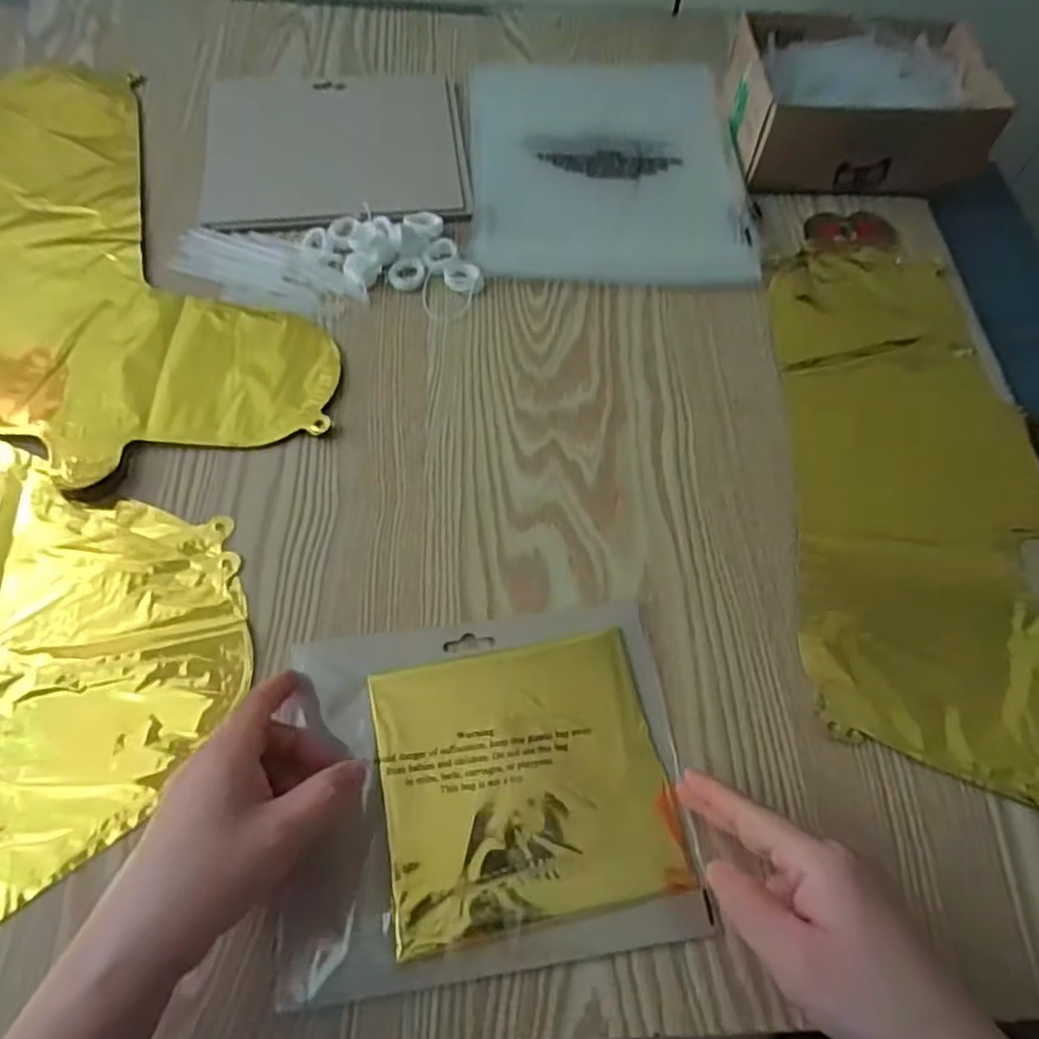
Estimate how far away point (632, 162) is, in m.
0.54
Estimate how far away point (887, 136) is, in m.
0.52
